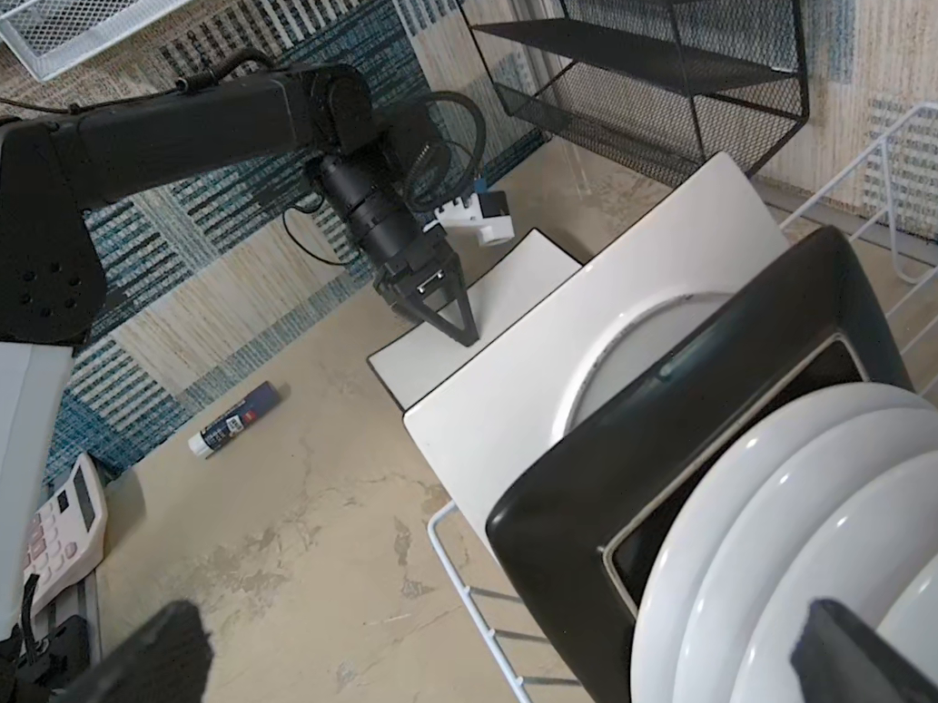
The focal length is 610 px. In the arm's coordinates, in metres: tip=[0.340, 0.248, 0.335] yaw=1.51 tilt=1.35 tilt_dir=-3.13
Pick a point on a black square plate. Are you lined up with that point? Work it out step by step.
Black square plate: pixel (632, 474)
Where the gripper would land if it went straight down: below the picture
Error right in the picture: about 0.016 m
Error up in the picture: about 0.102 m
Picture right, in the arm's axes = (cos(yaw), sin(yaw)) = (cos(1.51), sin(1.51)) = (0.061, 0.998)
Picture up, in the arm's axes = (-sin(yaw), cos(yaw)) = (-0.998, 0.061)
Move = error right * picture right + error up * picture up = 0.016 * (0.061, 0.998) + 0.102 * (-0.998, 0.061) = (-0.101, 0.022) m
New position = tip + move = (0.340, 0.248) + (-0.101, 0.022) = (0.239, 0.270) m
Length of the move = sqrt((-0.101)^2 + 0.022^2) = 0.103 m
Lined up (within 0.02 m)? 0.103 >= 0.02, so no
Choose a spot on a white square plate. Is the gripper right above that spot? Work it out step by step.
White square plate: pixel (584, 360)
Where the gripper would land if it went straight down: below the picture
Error right in the picture: about 0.004 m
Error up in the picture: about 0.161 m
Picture right, in the arm's axes = (cos(yaw), sin(yaw)) = (cos(1.51), sin(1.51)) = (0.061, 0.998)
Picture up, in the arm's axes = (-sin(yaw), cos(yaw)) = (-0.998, 0.061)
Move = error right * picture right + error up * picture up = 0.004 * (0.061, 0.998) + 0.161 * (-0.998, 0.061) = (-0.160, 0.014) m
New position = tip + move = (0.340, 0.248) + (-0.160, 0.014) = (0.180, 0.262) m
Length of the move = sqrt((-0.160)^2 + 0.014^2) = 0.161 m
Lined up (within 0.02 m)? 0.161 >= 0.02, so no
